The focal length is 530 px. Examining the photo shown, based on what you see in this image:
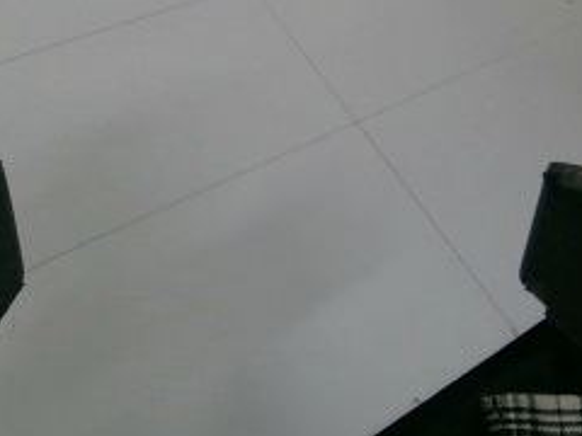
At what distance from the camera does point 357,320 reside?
0.640 ft

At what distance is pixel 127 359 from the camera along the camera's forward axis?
17.1 centimetres

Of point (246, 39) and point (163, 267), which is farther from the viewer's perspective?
point (246, 39)

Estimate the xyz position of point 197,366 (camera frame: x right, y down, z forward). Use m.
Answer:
(-0.032, 0.051, 0.175)

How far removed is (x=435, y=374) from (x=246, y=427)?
7.1 centimetres

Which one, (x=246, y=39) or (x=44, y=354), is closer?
(x=44, y=354)

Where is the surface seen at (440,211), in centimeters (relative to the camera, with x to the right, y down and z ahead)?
(6.1, -0.2, 22.5)

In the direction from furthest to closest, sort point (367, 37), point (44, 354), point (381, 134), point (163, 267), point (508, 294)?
point (367, 37) > point (381, 134) > point (508, 294) > point (163, 267) > point (44, 354)

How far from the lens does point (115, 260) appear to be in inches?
7.31

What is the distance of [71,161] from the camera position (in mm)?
200

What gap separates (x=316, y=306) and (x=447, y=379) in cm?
5.3

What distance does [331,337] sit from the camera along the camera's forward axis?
190mm

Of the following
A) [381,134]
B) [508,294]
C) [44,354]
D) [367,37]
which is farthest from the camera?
[367,37]

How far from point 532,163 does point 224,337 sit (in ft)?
0.524

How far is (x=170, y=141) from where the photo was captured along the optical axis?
0.699 ft

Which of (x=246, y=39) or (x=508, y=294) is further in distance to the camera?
(x=246, y=39)

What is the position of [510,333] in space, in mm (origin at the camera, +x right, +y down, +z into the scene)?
(82, 44, 207)

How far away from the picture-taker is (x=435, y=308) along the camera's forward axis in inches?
8.05

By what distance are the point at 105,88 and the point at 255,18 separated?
8.2 centimetres

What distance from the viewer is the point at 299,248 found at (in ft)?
0.668

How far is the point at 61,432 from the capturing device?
0.157 meters

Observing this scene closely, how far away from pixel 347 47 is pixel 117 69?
108 mm

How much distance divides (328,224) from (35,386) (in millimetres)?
121
